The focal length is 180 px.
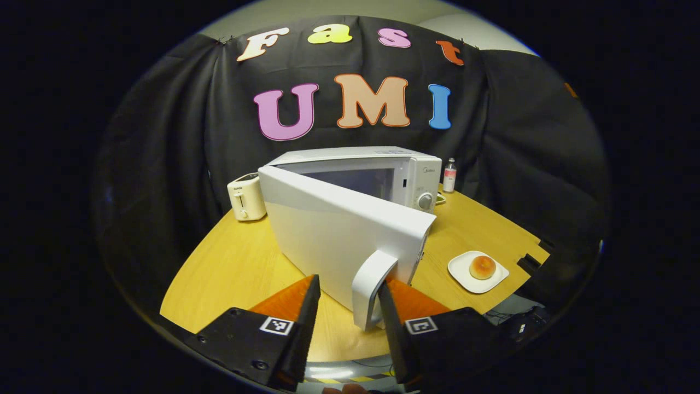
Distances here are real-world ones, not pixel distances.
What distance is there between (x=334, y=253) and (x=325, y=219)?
0.05 metres

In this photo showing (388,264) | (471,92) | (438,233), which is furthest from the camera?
(471,92)

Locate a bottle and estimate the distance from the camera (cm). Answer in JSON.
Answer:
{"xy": [449, 175], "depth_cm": 68.1}

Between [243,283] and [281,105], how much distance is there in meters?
0.76

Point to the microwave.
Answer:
(383, 169)

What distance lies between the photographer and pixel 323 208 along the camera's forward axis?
17.4 cm

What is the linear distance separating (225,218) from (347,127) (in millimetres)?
671

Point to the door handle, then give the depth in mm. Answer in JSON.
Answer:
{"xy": [373, 287], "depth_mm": 118}

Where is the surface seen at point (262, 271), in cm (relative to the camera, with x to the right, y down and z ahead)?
(-19.8, 18.4, 33.8)

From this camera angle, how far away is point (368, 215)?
13.5cm

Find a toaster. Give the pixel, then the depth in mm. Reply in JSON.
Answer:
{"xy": [246, 196], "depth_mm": 520}

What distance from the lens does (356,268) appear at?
0.17 metres

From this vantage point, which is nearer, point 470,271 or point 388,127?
point 470,271

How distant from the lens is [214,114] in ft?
1.83

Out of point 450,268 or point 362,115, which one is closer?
point 450,268

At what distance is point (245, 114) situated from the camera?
0.61m

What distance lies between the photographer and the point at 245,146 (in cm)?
67.9

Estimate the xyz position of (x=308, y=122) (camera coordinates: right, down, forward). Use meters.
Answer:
(-0.175, -0.380, 0.670)

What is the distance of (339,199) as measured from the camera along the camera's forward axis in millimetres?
156

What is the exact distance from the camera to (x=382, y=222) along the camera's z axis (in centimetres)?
12.6

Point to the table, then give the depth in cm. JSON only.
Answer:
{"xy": [230, 268], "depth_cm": 32.9}

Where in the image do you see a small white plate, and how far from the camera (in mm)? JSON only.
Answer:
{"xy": [465, 273], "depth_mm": 283}

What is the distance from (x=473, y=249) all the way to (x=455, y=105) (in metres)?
0.78
